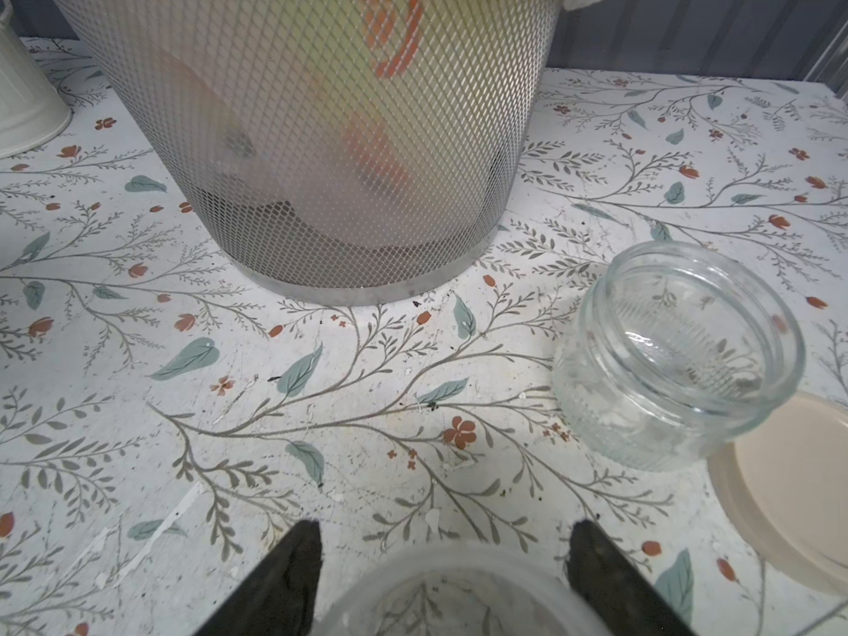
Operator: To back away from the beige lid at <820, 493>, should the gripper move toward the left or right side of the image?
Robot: left
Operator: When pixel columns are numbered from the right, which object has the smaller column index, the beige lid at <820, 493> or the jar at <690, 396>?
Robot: the beige lid
